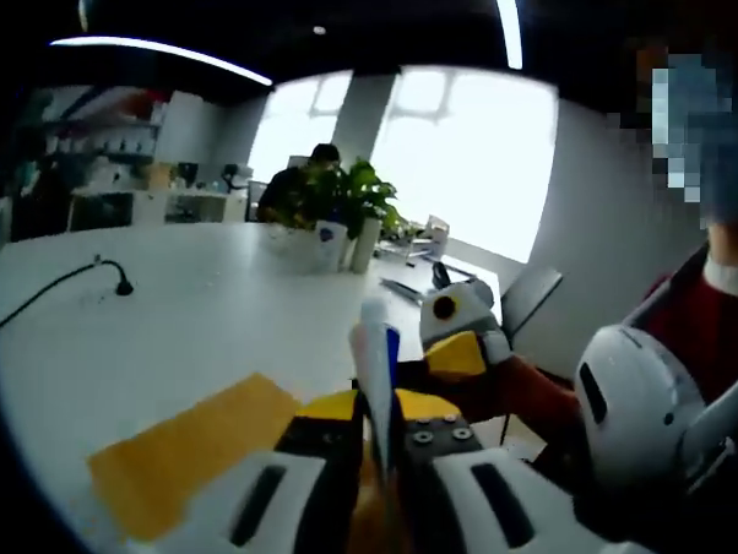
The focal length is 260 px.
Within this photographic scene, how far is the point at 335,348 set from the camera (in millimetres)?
379

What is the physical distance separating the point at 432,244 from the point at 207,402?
1634mm

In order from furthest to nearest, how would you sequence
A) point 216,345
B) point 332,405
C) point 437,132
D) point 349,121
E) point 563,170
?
point 349,121, point 437,132, point 563,170, point 216,345, point 332,405

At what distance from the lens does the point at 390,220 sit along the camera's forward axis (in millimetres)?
913

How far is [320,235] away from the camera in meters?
0.709

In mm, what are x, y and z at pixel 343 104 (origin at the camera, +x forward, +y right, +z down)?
(2757, -344, -2211)

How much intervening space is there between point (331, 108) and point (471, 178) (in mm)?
2085

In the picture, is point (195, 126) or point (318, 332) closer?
point (318, 332)

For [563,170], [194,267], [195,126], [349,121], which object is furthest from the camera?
[195,126]

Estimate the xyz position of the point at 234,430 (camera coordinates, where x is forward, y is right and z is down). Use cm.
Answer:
(16.1, -11.1, 12.5)

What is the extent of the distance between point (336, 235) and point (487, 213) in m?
1.947

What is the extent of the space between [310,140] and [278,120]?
968 mm

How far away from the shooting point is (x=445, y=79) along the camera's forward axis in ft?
6.967

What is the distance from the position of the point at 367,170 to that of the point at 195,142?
16.997 ft

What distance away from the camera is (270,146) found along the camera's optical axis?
3.516m

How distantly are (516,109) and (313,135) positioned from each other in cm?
254.6

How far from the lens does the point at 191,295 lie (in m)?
0.390

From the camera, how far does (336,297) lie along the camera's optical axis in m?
0.579

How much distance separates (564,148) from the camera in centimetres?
165.2

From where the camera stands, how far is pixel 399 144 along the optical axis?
2.509 meters

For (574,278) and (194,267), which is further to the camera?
(574,278)

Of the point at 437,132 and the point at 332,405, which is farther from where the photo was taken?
the point at 437,132

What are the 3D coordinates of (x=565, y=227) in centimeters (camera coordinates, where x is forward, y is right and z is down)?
(176.6, 174.8, -45.1)
